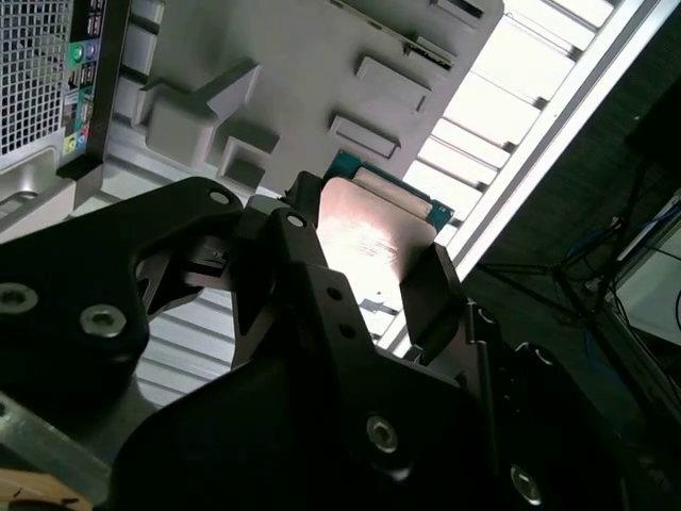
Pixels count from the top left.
The spot at pixel x=529, y=98 lies at roughly 327 millimetres from the camera.
distance from the spot at pixel x=76, y=136 to the spot at pixel x=569, y=56 is roughly 378 millimetres
The z-distance from the camera to the spot at pixel x=646, y=423 is 1746 millimetres.
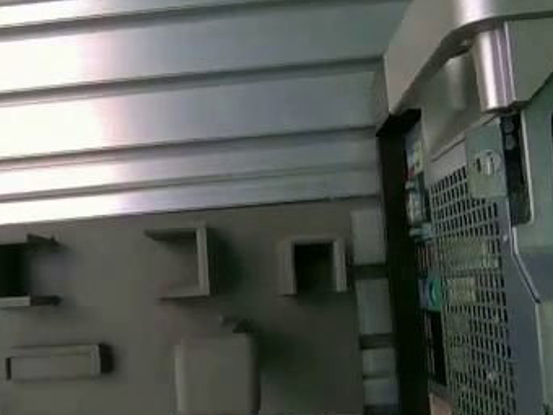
The spot at pixel x=410, y=17 lies at roughly 267 millimetres from the camera.
distance from the spot at pixel x=158, y=80 to the spot at pixel x=217, y=70 is roughly 35 millimetres
The z-distance from the camera to the spot at pixel x=547, y=104 is 223 millimetres.
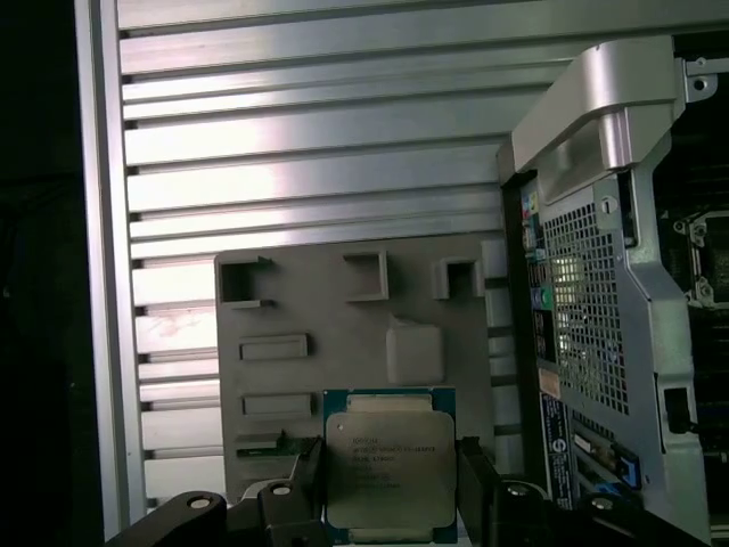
The spot at pixel x=79, y=443 lies at roughly 1201 millimetres from the camera.
distance from the spot at pixel x=197, y=177 to the spot at pixel x=245, y=474 is roughly 248 millimetres
The z-distance from the camera to the spot at pixel x=684, y=74 is 203 millimetres.
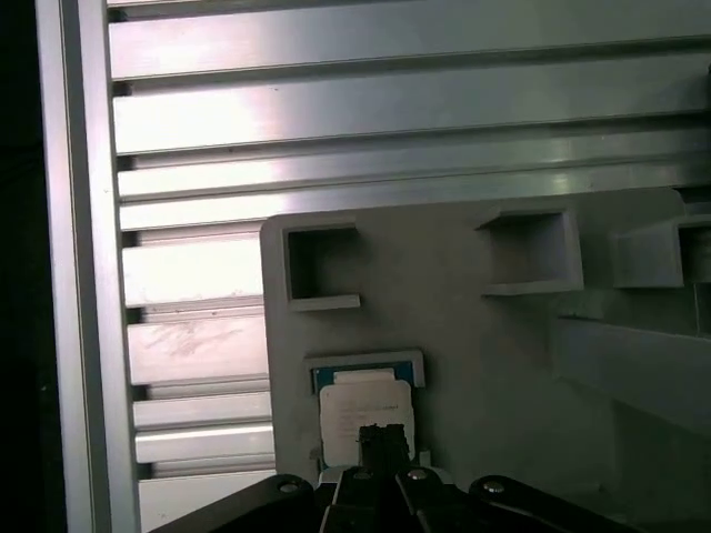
The spot at pixel x=179, y=486 lies at roughly 223 millimetres from the camera.
distance from the spot at pixel x=372, y=496 to the spot at pixel x=467, y=393 is roughly 130 millimetres
The z-distance from the camera to the spot at pixel x=372, y=496 is 101 millimetres.
